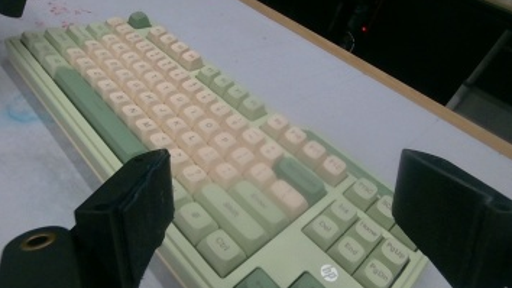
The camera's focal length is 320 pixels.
A vertical line sweeps across the photo from left to right. Which does it reach last, the Ctrl key at (x=222, y=252) or the green space bar?
a) the Ctrl key b) the green space bar
a
Because of the green space bar, which side of the frame is the safe lane, left or right?
a) right b) left
a
Discarding the one that sits higher in the picture, which of the green space bar or the Ctrl key at (x=222, y=252) is kept?
a) the Ctrl key b) the green space bar
a
If this photo were rotated 180 degrees, which would then sit nearer the bottom edge, the green space bar or the Ctrl key at (x=222, y=252)?
a) the green space bar b) the Ctrl key
a
